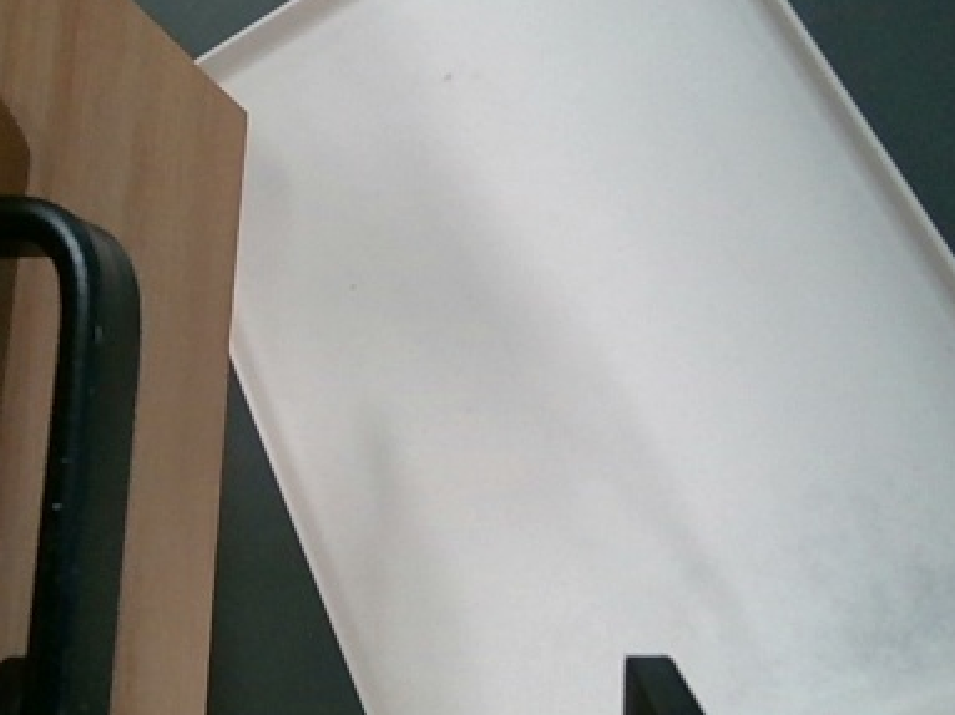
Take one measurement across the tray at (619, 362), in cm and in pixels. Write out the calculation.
Real span ≈ 27.5 cm
Edges: (317, 577), (918, 207)
Span in the image = √((918 − 317)² + (577 − 207)²) = 706 px
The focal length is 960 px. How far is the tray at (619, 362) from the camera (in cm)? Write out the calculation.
Depth = focal length × real span ÷ span in the image = 960 × 27.5 ÷ 706 = 37.4 cm
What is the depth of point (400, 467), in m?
0.403
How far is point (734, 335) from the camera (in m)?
0.372
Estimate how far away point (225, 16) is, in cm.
47.2
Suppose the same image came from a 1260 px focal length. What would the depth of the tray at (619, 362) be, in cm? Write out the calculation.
Depth = focal length × real span ÷ span in the image = 1260 × 27.5 ÷ 706 = 49.1 cm
